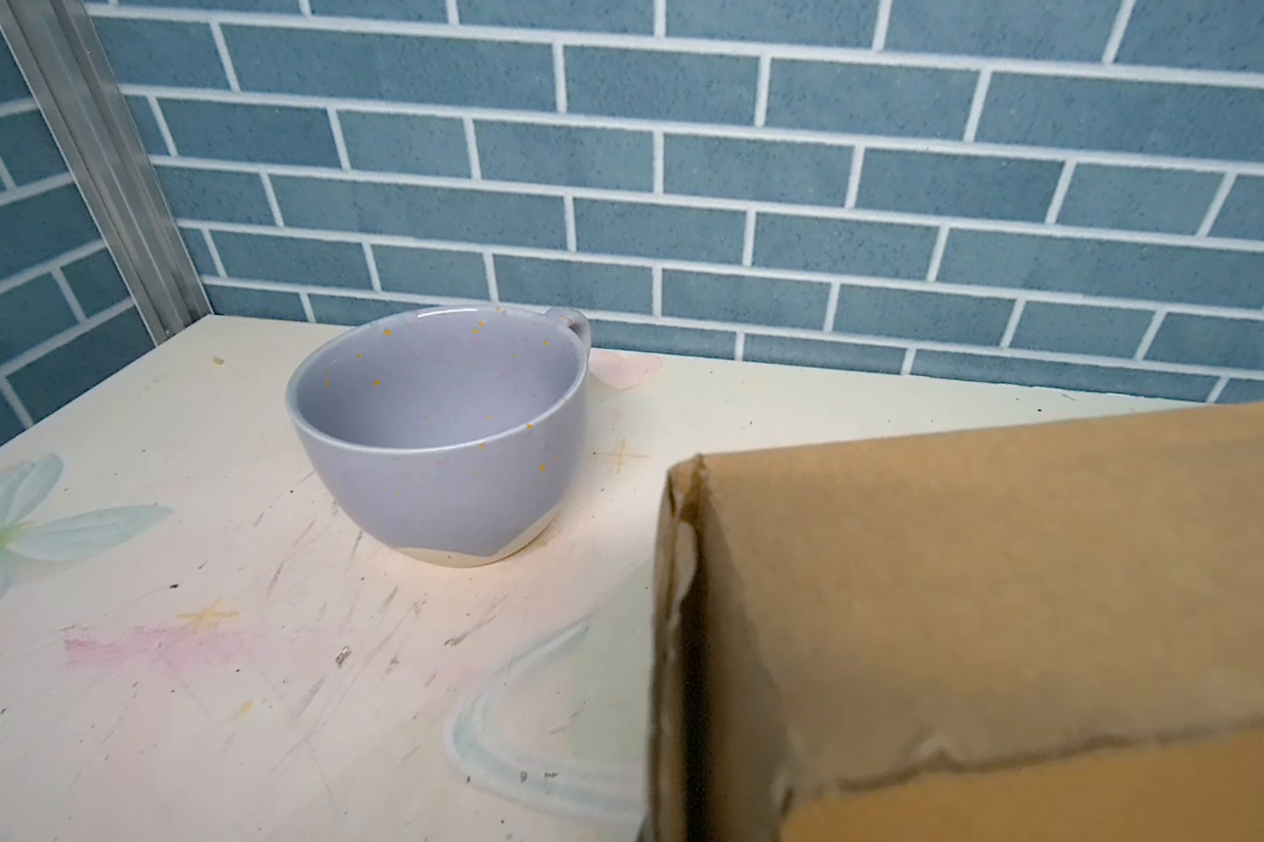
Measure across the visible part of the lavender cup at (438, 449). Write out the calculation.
Actual size ~ 12.2 cm
Edges: (438, 307), (438, 563)
Size in the image = 563 - 307 = 256 px
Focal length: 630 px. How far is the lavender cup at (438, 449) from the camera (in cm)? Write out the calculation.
Depth = focal length * actual size / size in the image = 630 * 12.2 / 256 = 30.0 cm
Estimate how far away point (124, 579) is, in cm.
28.2
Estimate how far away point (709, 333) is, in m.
0.485
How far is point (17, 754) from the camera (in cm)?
22.1
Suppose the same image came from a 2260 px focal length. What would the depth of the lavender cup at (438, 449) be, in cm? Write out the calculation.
Depth = focal length * actual size / size in the image = 2260 * 12.2 / 256 = 107.7 cm
